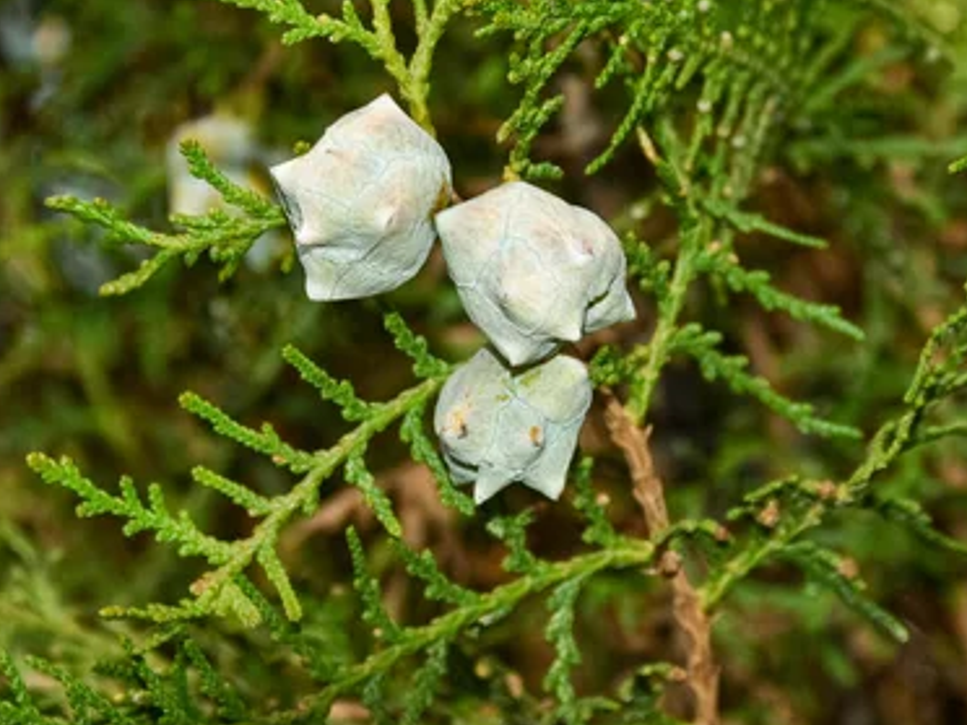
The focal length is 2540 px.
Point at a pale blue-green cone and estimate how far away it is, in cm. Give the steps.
Position in the image: (365, 201)
Opposite edges: (328, 297), (399, 107)
Size in the image = √((399 - 328)² + (297 - 107)²) = 203 px
Physical size ≈ 1.6 cm
Distance from the camera = focal length × physical size / size in the image = 2540 × 1.6 / 203 = 20.0 cm
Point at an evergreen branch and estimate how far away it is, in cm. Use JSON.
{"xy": [955, 326], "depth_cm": 22.1}
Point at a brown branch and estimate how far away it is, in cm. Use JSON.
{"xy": [671, 570], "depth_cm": 23.6}
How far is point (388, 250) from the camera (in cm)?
21.0
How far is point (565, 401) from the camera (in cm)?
21.6
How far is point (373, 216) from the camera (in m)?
0.205
